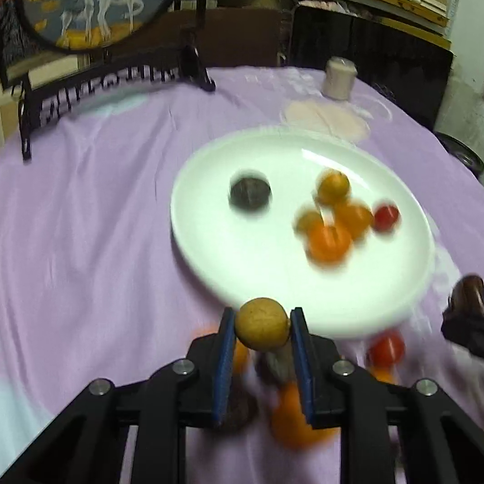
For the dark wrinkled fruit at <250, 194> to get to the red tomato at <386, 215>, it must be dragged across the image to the right.
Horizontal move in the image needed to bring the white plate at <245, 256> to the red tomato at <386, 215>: right.
